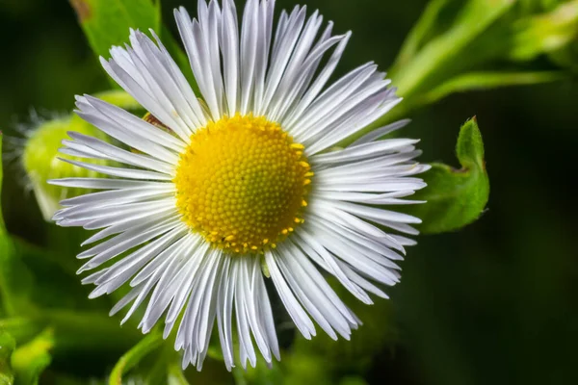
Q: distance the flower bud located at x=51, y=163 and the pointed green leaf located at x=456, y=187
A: From the flower bud located at x=51, y=163 to the pointed green leaf located at x=456, y=187 it is 0.024m.
